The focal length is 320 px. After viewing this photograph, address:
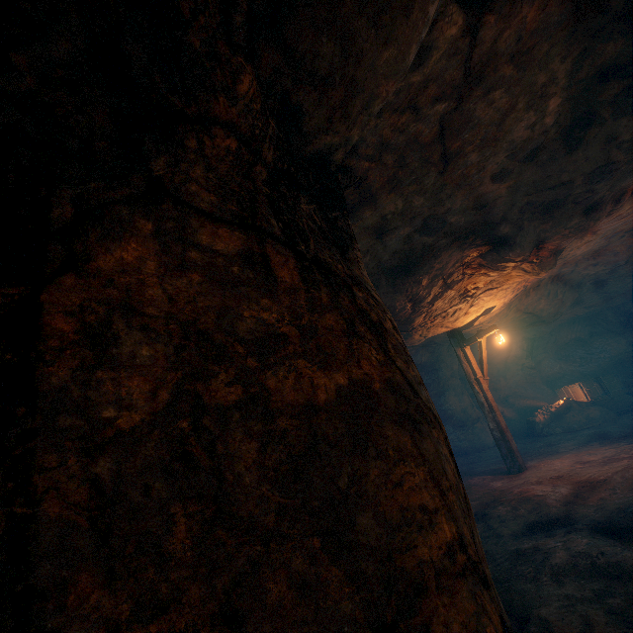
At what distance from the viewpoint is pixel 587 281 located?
1180 cm

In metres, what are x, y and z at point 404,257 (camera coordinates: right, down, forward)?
(1.79, -1.20, 6.46)

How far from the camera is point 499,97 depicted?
12.3 ft

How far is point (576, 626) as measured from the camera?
2.88 meters

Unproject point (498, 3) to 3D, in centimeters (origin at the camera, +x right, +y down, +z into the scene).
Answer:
(164, -281, 284)

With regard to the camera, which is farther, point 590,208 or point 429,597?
point 590,208

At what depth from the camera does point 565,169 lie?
201 inches

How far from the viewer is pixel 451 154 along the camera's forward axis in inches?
172

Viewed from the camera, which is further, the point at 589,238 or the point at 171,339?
the point at 589,238

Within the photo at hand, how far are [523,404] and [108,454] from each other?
21.6m

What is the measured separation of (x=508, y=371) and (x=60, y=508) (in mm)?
22472

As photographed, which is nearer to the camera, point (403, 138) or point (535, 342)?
point (403, 138)

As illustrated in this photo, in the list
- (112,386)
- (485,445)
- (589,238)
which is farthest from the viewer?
(485,445)

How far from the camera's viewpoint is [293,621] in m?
1.13

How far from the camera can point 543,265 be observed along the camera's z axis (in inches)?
300

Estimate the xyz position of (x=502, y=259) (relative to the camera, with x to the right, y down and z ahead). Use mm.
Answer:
(3985, -1216, 6766)

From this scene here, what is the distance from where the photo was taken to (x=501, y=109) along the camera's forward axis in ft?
12.9

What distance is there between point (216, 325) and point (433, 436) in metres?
1.34

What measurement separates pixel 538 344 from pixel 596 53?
1911cm

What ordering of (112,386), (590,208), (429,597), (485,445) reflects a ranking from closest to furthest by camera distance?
(112,386), (429,597), (590,208), (485,445)

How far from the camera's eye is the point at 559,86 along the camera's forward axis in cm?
386

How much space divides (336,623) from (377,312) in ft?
5.33

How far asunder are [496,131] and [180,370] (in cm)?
492
